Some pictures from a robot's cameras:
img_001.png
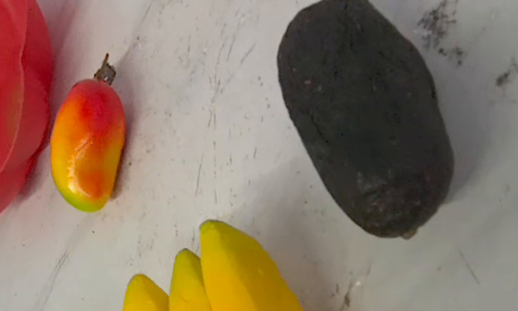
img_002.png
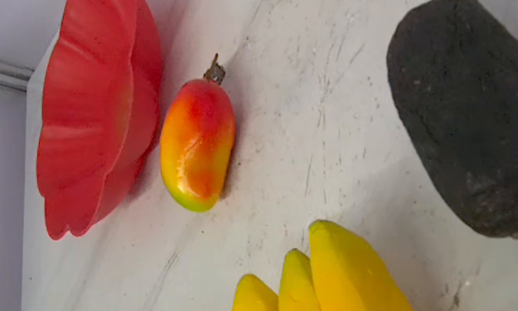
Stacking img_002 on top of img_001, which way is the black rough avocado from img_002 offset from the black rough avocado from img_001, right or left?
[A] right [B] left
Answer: [A] right
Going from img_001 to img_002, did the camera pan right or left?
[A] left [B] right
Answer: [A] left
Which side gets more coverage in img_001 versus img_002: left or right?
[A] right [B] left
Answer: [A] right
